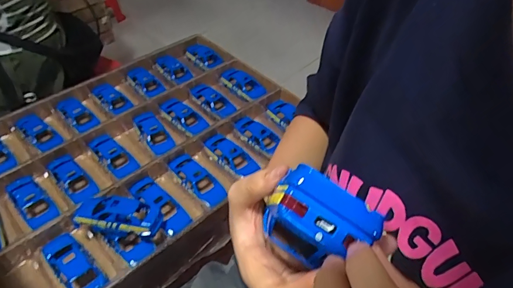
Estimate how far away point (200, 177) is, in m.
0.65
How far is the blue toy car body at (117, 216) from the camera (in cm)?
57.0
